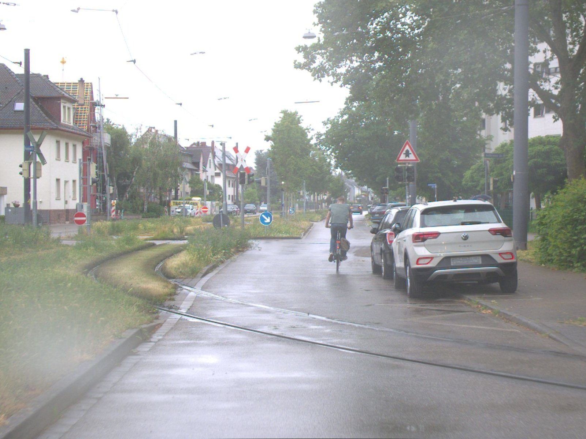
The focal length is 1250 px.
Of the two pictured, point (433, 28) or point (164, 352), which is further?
point (433, 28)

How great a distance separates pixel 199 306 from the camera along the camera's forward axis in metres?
17.9

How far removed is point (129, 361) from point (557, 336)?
5.06 meters

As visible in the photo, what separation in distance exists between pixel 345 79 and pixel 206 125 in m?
11.2

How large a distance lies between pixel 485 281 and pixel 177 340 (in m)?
7.80

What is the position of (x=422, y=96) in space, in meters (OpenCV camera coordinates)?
(4.62, -4.35, 44.59)

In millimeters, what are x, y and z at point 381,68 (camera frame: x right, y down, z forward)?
(3254, -5493, 45953)

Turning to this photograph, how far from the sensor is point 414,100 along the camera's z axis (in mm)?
42832

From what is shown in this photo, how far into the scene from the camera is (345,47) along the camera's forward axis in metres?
44.7

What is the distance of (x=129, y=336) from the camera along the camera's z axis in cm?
1261

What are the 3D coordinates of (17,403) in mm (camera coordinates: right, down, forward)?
(-1808, 1200, 8262)

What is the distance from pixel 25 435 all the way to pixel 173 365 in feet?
14.1

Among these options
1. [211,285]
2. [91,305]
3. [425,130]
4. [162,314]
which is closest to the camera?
[91,305]

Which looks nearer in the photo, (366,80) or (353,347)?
(353,347)

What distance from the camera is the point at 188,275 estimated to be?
1015 inches

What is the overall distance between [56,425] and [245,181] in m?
47.8

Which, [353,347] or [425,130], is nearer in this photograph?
[353,347]

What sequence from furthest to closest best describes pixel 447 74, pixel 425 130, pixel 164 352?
pixel 425 130, pixel 447 74, pixel 164 352

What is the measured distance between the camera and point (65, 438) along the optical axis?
8.10 meters

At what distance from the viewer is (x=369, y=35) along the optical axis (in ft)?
142

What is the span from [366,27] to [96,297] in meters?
29.5

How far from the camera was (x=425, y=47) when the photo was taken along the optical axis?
143 ft

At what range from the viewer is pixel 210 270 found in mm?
26269
